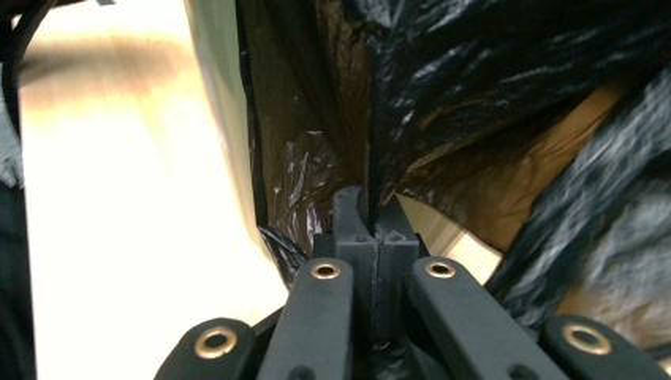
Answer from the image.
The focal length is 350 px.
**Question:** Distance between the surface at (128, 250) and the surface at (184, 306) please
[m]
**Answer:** approx 0.054 m

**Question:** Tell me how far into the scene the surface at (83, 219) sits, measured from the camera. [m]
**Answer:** That's 0.219 m.

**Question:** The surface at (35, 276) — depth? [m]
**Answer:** Its depth is about 0.190 m.

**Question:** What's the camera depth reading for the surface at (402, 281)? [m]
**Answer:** 0.080 m from the camera.

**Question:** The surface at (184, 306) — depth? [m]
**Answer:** Depth: 0.189 m.

